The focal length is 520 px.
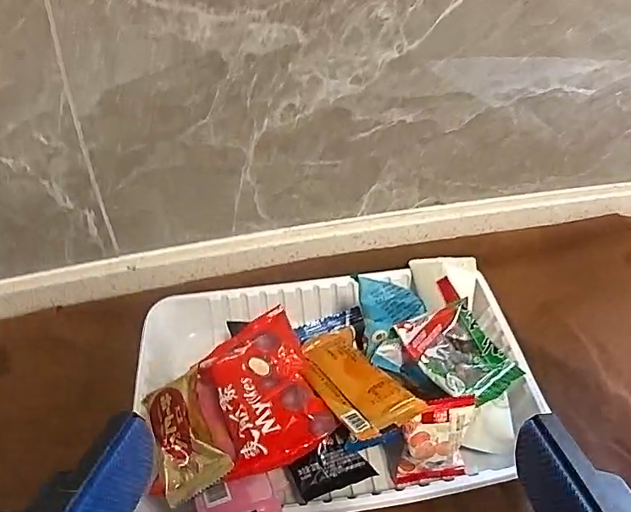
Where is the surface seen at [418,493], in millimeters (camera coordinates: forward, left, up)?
(282, -60, -139)

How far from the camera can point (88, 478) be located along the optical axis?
86mm

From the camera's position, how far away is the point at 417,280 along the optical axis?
0.426 meters

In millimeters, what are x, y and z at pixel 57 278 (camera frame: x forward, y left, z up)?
(426, 228, -18)

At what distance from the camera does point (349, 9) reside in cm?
34.8

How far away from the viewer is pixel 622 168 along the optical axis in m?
0.479

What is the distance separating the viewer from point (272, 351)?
1.096 feet

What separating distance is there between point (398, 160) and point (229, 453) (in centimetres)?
27.0

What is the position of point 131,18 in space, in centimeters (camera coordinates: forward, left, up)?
(32.3, 12.7, 16.5)

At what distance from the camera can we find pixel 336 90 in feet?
1.261

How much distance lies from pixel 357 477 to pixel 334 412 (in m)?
0.053

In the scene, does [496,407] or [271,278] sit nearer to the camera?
[496,407]

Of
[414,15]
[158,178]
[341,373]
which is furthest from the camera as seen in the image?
[158,178]

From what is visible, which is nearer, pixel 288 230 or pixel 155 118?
pixel 155 118

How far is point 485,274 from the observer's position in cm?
46.0

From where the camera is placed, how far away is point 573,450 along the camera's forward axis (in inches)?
3.56

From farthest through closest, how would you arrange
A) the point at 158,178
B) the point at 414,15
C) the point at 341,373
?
the point at 158,178 → the point at 414,15 → the point at 341,373

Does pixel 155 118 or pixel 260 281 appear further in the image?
pixel 260 281

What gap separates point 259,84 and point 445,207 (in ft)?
0.658

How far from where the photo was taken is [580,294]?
1.437 ft

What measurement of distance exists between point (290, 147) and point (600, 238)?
32.5cm

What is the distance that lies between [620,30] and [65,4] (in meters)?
0.451

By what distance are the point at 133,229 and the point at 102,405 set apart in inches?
5.78
